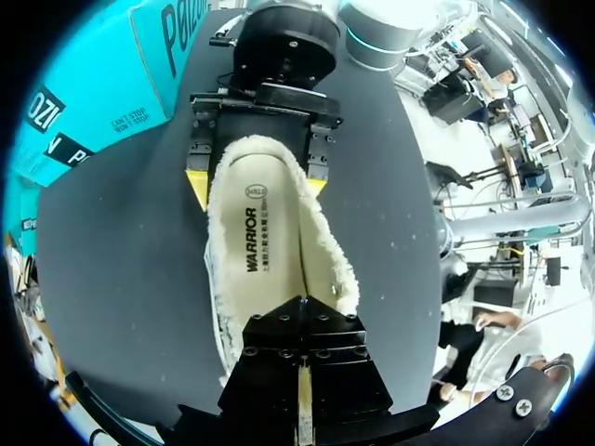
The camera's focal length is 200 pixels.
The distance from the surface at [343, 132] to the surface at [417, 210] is 152 millimeters.
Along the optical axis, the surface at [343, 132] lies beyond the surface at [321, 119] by 69 millimeters.
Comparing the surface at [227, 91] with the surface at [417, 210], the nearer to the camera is the surface at [227, 91].
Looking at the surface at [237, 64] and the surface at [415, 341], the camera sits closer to the surface at [237, 64].
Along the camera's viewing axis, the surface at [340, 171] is 216 millimeters out.
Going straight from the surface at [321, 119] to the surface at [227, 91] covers 89 millimeters.
